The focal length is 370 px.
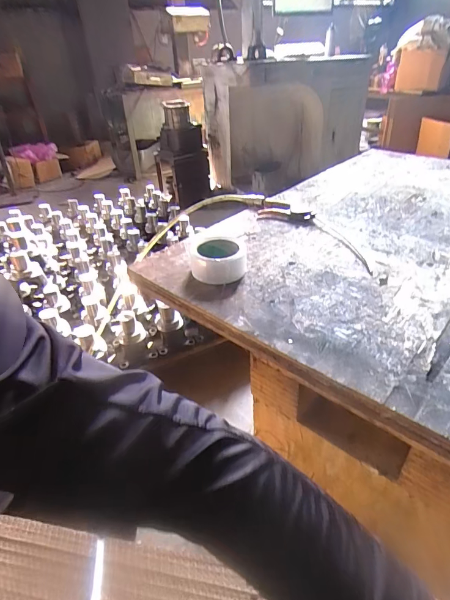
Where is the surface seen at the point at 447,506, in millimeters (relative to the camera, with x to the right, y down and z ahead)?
(261, 242, 428)

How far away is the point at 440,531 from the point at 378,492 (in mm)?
78

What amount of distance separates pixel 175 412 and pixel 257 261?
50.5cm

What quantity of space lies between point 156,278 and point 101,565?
0.432 meters

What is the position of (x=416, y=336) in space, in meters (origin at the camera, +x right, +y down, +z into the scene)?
(0.263, 0.050, 0.502)

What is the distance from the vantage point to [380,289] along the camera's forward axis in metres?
0.595

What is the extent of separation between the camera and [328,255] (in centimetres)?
69.3

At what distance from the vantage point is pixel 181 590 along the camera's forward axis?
314mm

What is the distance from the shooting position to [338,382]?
44.7cm

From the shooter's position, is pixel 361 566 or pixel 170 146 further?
pixel 170 146

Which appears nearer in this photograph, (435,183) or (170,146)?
(435,183)

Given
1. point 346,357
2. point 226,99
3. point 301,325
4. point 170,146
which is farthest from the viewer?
point 170,146

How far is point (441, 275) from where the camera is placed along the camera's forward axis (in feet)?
2.022

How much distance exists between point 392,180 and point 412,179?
48 mm

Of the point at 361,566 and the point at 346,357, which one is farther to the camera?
the point at 346,357

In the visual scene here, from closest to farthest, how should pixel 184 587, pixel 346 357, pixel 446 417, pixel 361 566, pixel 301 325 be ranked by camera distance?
pixel 361 566, pixel 184 587, pixel 446 417, pixel 346 357, pixel 301 325

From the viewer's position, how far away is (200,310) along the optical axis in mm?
582

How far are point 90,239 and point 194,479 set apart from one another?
1.634 meters

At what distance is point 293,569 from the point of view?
0.230m

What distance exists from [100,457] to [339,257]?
589mm

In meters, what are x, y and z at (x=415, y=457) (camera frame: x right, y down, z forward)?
(0.221, 0.183, 0.425)

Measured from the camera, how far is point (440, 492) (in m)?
0.426

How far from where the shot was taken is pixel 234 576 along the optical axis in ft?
1.046
